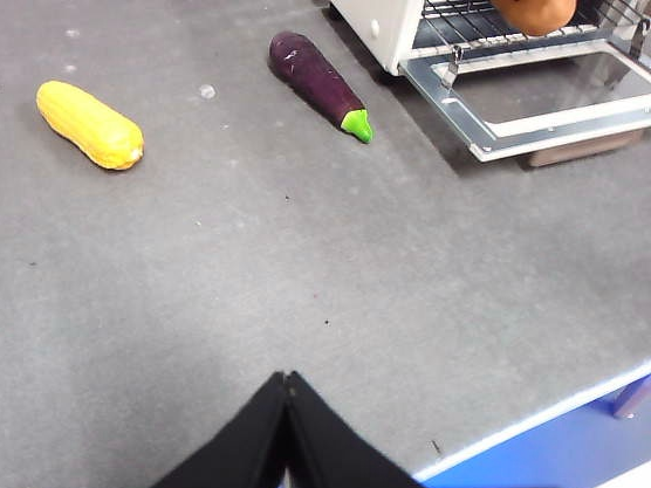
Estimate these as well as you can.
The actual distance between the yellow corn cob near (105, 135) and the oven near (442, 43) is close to 15 in.
